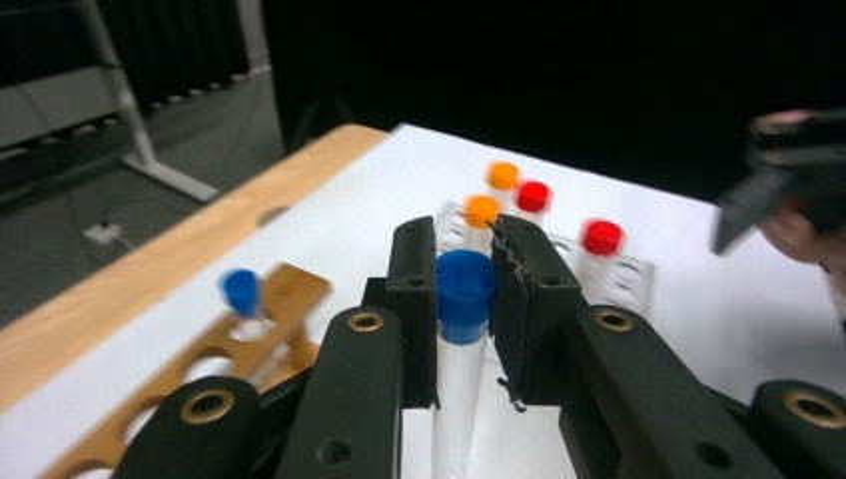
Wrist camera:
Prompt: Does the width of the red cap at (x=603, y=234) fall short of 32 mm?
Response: yes

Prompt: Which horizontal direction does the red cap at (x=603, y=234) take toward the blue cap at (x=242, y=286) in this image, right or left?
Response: left

